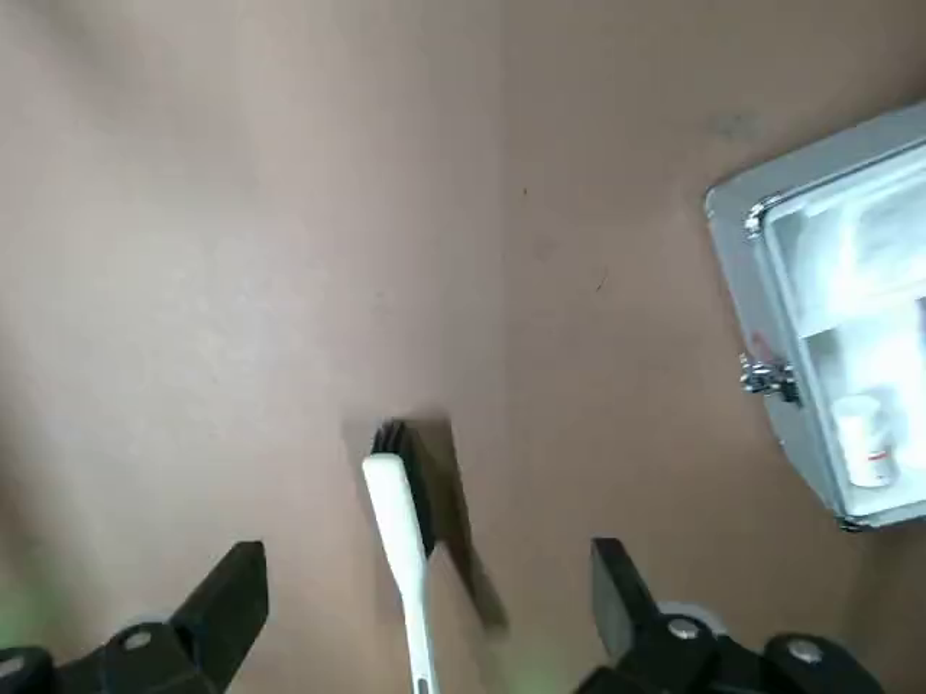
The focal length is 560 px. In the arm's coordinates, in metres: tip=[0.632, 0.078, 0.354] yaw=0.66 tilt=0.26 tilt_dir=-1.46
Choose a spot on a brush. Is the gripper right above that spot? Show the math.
Brush: at (394, 476)
Spot straight below the gripper: (510, 280)
Gap right in the picture ≈ -0.098 m
Gap up in the picture ≈ -0.169 m
Picture right, in the arm's axes = (cos(yaw), sin(yaw)) = (cos(0.66), sin(0.66)) = (0.790, 0.613)
Picture up, in the arm's axes = (-sin(yaw), cos(yaw)) = (-0.613, 0.790)
Move = gap right · picture right + gap up · picture up = -0.098 · (0.790, 0.613) + (-0.169) · (-0.613, 0.790) = (0.026, -0.194) m
Goal = tip + move = (0.632, 0.078) + (0.026, -0.194) = (0.658, -0.116) m
Distance to move = √(0.026² + (-0.194)²) = 0.196 m
Lined up (within 0.02 m)? 0.196 ≥ 0.02, so no
